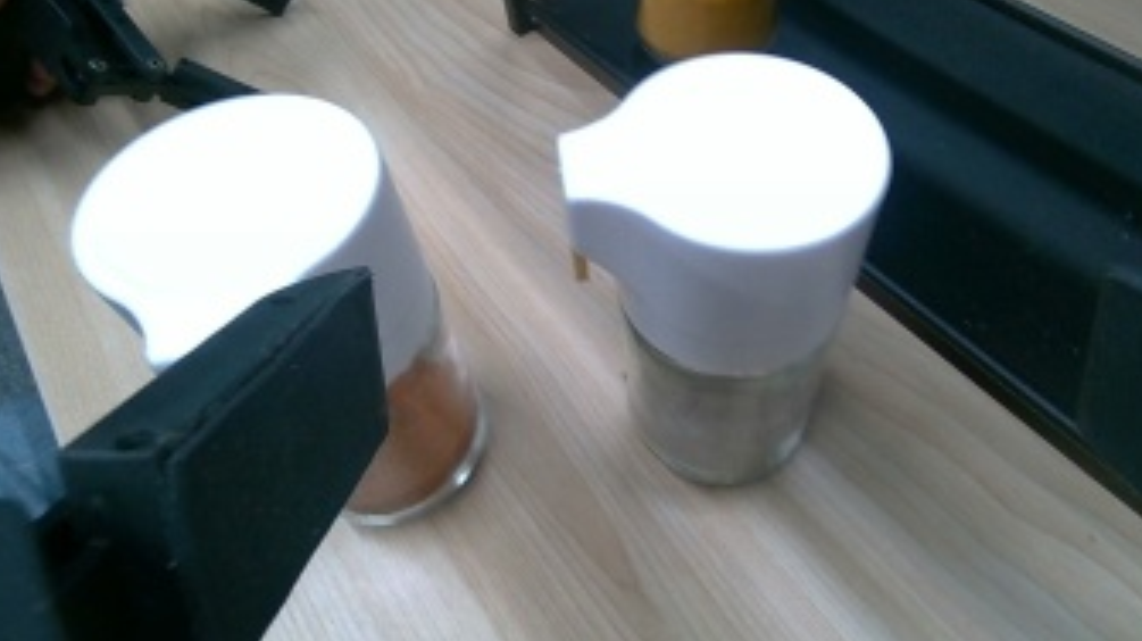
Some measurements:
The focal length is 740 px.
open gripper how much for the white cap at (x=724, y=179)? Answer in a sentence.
It's about 65 millimetres across.

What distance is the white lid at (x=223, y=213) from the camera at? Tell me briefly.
146 millimetres, roughly.

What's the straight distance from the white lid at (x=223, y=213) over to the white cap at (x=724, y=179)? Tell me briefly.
Straight line: 100 millimetres.

